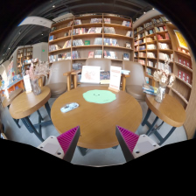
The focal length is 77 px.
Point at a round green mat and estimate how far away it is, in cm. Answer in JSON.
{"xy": [99, 96], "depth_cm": 57.7}
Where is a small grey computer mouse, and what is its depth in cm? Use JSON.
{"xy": [69, 107], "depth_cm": 41.9}
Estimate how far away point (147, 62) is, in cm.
251.4
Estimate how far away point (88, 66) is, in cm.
117.1
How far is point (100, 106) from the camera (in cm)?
46.9
